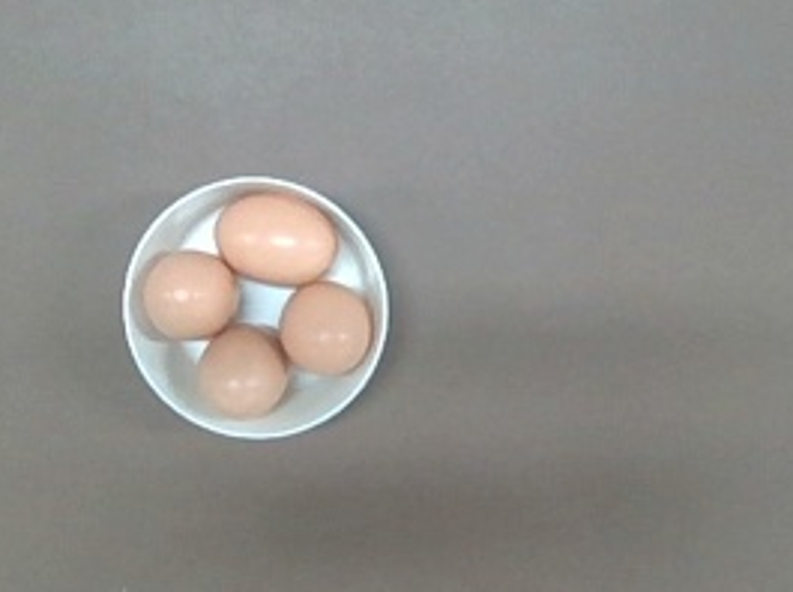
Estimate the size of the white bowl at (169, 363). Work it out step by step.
Actual size ~ 12.1 cm
Opposite edges: (124, 307), (387, 307)
Size in pixels = 387 - 124 = 263 px
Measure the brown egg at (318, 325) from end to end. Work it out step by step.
Actual size ~ 4.1 cm
Opposite edges: (286, 312), (369, 346)
Size in pixels = sqrt((369 - 286)**2 + (346 - 312)**2) = 90 px
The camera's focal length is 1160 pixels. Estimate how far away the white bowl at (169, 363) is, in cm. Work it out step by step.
Distance from the camera = focal length * actual size / size in pixels = 1160 * 12.1 / 263 = 53.4 cm
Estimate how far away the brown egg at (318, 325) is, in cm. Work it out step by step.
Distance from the camera = focal length * actual size / size in pixels = 1160 * 4.1 / 90 = 52.8 cm
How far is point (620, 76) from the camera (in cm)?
54.4
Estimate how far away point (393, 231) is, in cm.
55.9
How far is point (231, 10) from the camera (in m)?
0.543
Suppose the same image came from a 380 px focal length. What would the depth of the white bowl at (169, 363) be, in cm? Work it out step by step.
Distance from the camera = focal length * actual size / size in pixels = 380 * 12.1 / 263 = 17.5 cm
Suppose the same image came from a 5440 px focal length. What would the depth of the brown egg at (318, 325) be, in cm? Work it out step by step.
Distance from the camera = focal length * actual size / size in pixels = 5440 * 4.1 / 90 = 247.8 cm
